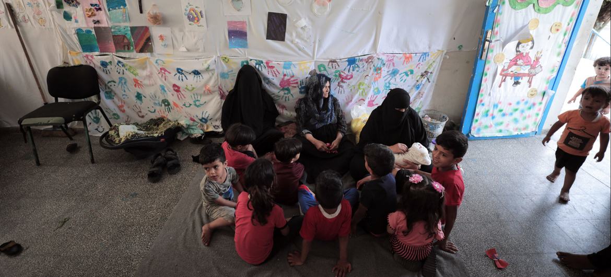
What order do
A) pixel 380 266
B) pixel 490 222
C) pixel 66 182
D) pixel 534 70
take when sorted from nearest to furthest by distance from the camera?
pixel 380 266 → pixel 490 222 → pixel 66 182 → pixel 534 70

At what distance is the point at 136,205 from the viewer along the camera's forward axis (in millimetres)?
2268

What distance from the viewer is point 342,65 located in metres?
3.07

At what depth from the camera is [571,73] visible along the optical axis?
3.27 m

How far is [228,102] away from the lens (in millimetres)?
3027

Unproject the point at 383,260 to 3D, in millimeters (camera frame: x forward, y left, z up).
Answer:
(1777, -489, -769)

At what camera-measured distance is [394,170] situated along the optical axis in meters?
2.30

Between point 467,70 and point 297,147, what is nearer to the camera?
point 297,147

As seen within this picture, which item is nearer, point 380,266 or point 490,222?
point 380,266

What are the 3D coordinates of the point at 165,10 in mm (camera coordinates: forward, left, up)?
(2826, 1405, 1285)

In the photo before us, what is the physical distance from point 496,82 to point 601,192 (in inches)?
53.7

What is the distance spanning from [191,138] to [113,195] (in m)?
1.03

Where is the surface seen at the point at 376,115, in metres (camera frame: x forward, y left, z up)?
(2.56, -0.64, 0.21)

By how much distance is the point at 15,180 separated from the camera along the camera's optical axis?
2559mm

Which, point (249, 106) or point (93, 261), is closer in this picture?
point (93, 261)

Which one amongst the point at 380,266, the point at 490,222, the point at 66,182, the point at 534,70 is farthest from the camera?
the point at 534,70

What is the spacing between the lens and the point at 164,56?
3041 millimetres

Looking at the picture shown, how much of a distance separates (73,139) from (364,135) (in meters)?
3.28

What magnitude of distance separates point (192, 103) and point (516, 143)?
381 cm

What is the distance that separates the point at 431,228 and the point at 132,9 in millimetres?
3277

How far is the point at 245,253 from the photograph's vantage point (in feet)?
5.41

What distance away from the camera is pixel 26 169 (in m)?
2.71

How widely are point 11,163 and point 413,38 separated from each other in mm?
4310
